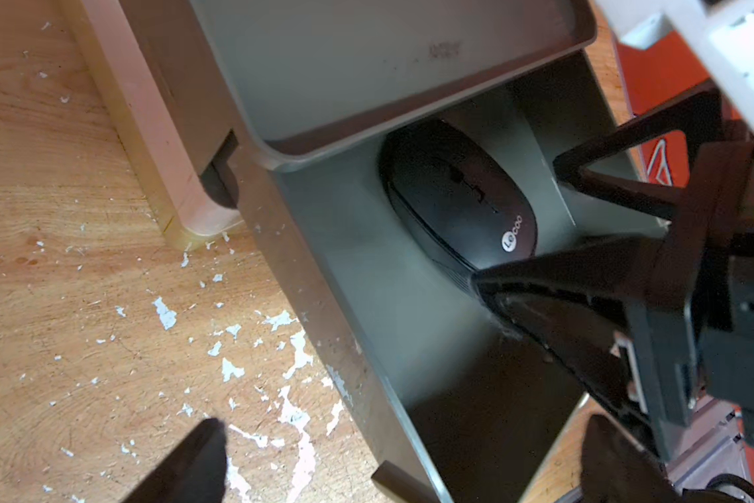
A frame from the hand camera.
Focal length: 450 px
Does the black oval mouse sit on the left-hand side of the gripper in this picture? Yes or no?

No

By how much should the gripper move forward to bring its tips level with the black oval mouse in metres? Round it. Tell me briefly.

About 0.14 m along the axis.

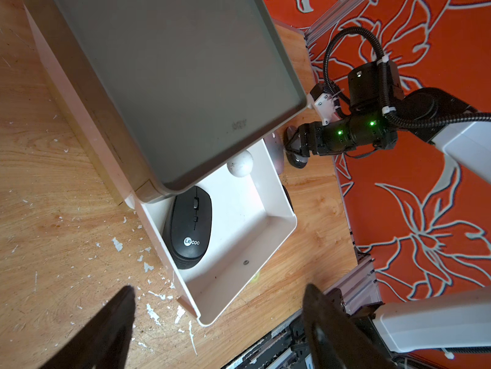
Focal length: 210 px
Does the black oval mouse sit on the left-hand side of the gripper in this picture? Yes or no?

Yes

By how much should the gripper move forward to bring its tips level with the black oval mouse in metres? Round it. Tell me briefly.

About 0.14 m along the axis.

